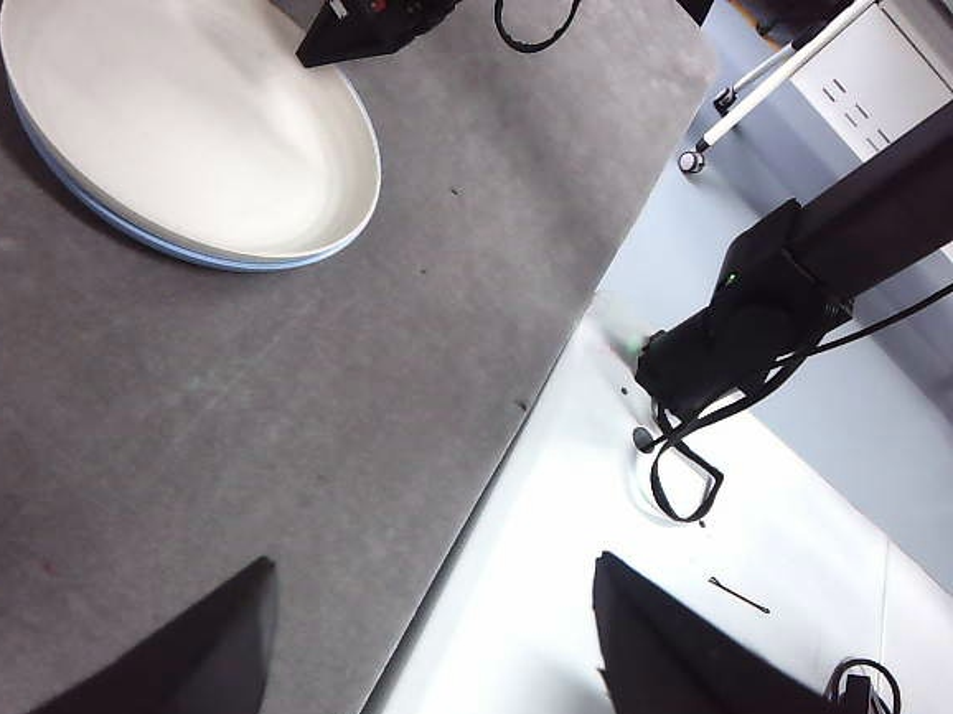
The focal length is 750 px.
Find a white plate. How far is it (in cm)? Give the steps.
Pixel: (178, 114)
Edges: (30, 134), (373, 134)
Span in the image = 373 − 30 = 343 px
Real span ≈ 19.6 cm
Depth = focal length × real span ÷ span in the image = 750 × 19.6 ÷ 343 = 42.9 cm
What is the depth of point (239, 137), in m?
0.44
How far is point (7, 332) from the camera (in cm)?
32.7
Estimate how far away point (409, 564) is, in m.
0.39
